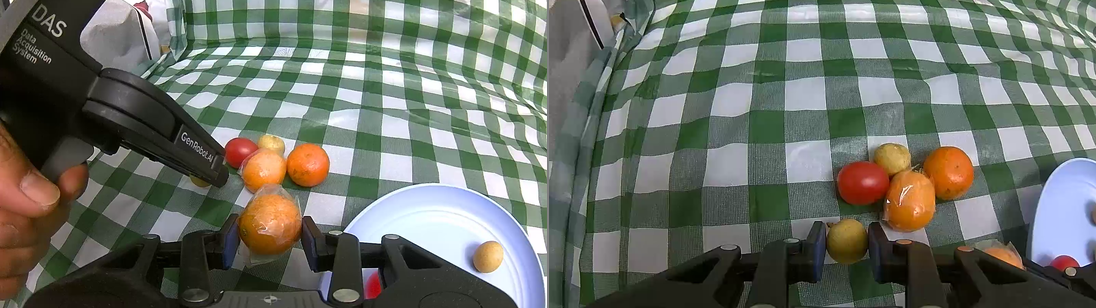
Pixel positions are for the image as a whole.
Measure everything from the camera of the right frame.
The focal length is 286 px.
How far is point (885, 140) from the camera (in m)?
0.215
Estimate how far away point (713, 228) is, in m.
0.168
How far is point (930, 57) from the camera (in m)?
0.263
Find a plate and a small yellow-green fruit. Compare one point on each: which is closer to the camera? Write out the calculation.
Plate: pixel (1067, 195), depth ≈ 20.4 cm
Small yellow-green fruit: pixel (846, 240), depth ≈ 13.5 cm
Compare the depths: 13.5 < 20.4
Answer: small yellow-green fruit
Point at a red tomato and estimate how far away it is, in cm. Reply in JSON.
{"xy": [863, 182], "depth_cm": 17.8}
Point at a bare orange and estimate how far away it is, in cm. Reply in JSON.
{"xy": [950, 173], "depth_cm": 18.6}
